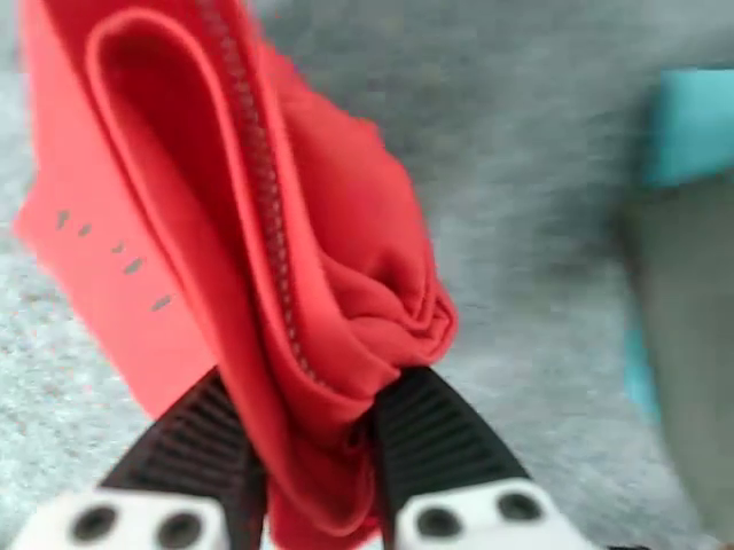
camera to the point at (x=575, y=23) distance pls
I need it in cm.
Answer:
15.7 cm
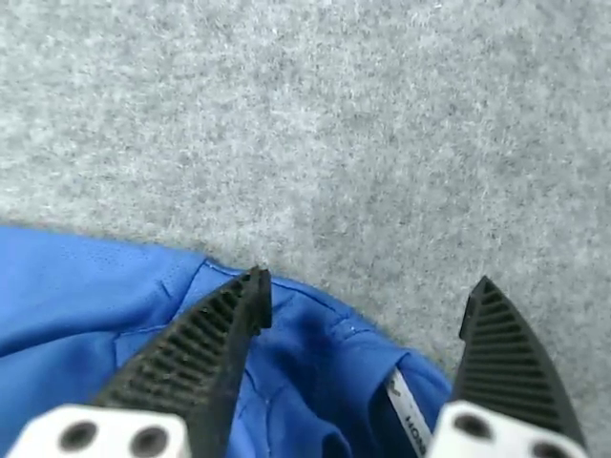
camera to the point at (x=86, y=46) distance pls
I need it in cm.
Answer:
14.6 cm
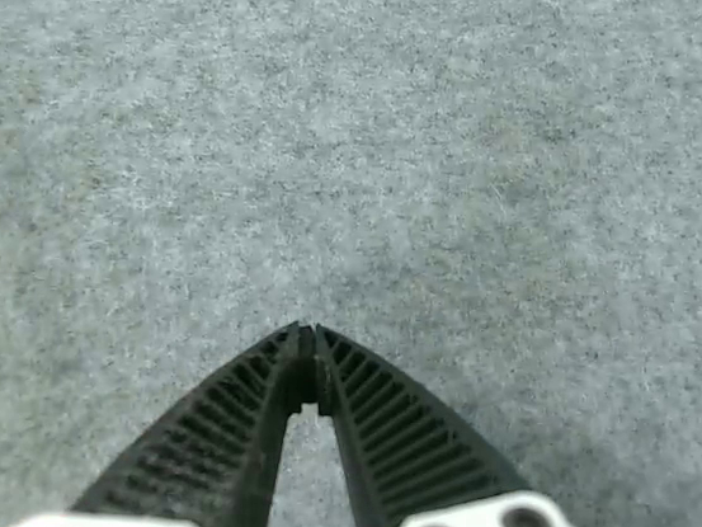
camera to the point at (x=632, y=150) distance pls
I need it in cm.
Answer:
20.5 cm
